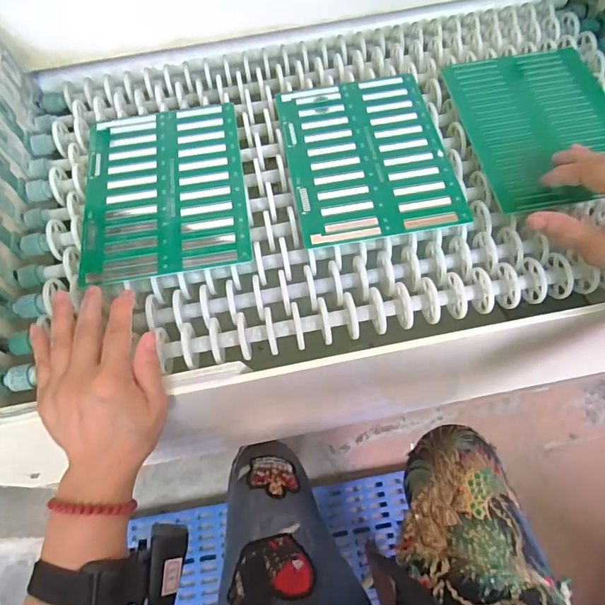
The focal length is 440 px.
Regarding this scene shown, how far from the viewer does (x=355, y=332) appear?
0.383m

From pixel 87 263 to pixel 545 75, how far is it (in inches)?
20.51

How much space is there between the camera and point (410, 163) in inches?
17.43

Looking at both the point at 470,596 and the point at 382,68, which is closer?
the point at 470,596

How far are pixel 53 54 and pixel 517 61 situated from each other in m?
0.525

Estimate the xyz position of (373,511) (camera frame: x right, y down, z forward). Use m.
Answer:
(0.182, 0.536, 1.135)

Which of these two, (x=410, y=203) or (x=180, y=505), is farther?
(x=180, y=505)

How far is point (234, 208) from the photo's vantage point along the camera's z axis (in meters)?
0.425

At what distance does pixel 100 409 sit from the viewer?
12.66 inches

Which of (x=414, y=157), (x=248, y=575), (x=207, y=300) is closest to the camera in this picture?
(x=207, y=300)

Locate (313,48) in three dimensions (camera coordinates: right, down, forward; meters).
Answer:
(0.014, -0.313, 0.545)

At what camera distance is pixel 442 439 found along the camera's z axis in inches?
27.32

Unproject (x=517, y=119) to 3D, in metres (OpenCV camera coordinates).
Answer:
(0.224, -0.191, 0.461)

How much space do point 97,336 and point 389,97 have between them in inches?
15.11

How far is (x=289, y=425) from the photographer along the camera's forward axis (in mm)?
708

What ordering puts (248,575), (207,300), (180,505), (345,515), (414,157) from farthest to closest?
1. (180,505)
2. (345,515)
3. (248,575)
4. (414,157)
5. (207,300)

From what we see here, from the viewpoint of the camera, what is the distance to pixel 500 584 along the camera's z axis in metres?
0.457

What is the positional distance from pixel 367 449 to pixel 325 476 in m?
0.140

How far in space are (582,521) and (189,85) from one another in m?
1.375

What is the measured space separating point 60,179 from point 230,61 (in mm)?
244

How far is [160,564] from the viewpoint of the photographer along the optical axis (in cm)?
34.4

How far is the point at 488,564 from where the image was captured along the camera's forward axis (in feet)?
1.555

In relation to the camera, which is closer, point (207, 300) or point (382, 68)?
point (207, 300)
